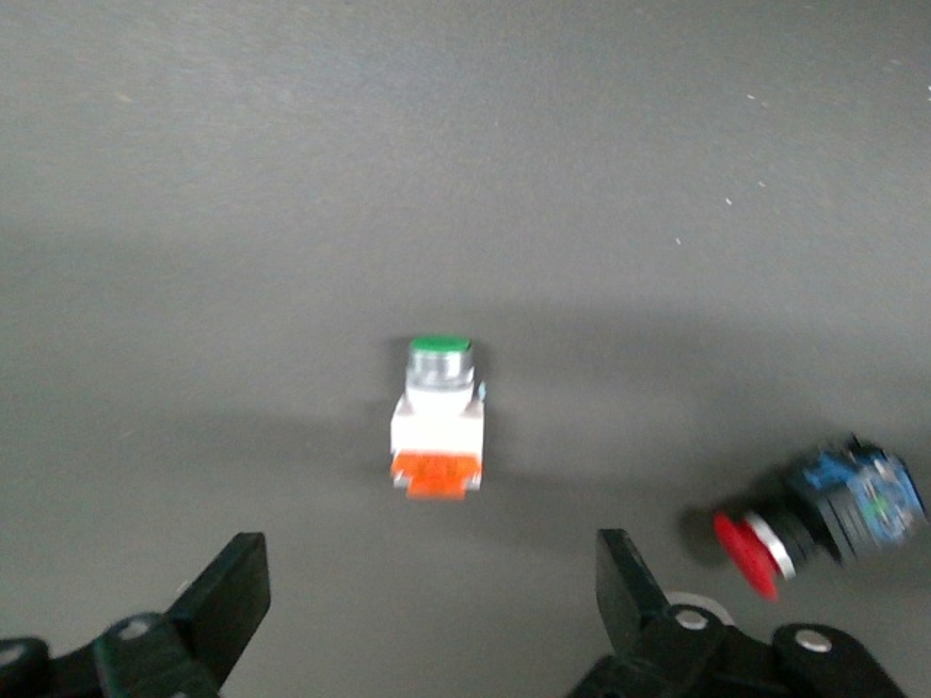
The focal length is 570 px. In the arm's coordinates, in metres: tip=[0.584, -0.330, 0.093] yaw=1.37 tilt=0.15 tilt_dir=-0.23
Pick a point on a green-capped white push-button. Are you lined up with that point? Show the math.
Green-capped white push-button: pixel (438, 419)
Where the gripper would land: (445, 471)
Gap right in the picture ~ -0.001 m
Gap up in the picture ~ 0.021 m
Picture right, in the arm's axes = (cos(yaw), sin(yaw)) = (cos(1.37), sin(1.37)) = (0.199, 0.980)
Picture up, in the arm's axes = (-sin(yaw), cos(yaw)) = (-0.980, 0.199)
Move = gap right * picture right + gap up * picture up = -0.001 * (0.199, 0.980) + 0.021 * (-0.980, 0.199) = (-0.021, 0.003) m
New position = tip + move = (0.584, -0.330) + (-0.021, 0.003) = (0.563, -0.327) m
Length of the move = sqrt((-0.021)**2 + 0.003**2) = 0.021 m
Lined up (within 0.02 m)? 0.021 >= 0.02, so no
